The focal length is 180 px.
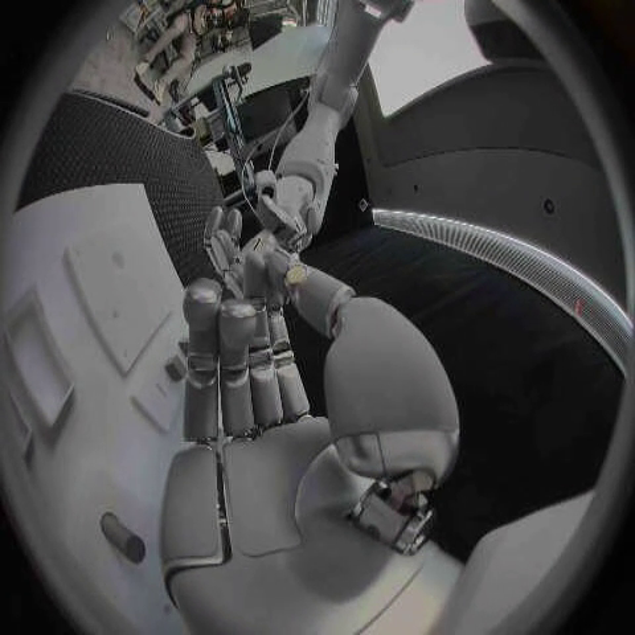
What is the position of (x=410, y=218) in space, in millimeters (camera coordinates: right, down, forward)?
(1128, -902, 1744)

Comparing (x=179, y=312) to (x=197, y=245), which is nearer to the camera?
(x=179, y=312)

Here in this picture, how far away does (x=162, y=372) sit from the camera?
159 millimetres

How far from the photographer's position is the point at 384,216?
2260 mm

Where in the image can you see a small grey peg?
(121, 536)

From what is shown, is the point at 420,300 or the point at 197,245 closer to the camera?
the point at 197,245

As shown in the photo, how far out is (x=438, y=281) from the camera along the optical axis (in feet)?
3.321

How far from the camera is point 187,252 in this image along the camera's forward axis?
0.281 meters

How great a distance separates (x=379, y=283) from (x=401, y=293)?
0.210m

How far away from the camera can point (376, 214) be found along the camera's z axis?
8.069ft

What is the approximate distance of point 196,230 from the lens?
0.328m

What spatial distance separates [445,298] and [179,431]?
1204 mm

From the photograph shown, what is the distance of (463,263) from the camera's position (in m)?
1.036

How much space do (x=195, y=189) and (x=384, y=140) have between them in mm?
2428

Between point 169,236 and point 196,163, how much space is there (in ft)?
0.903

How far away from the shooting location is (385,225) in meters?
2.289

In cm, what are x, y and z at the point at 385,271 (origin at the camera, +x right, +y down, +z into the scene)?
(59.1, -29.2, 134.9)

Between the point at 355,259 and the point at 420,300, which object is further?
the point at 355,259
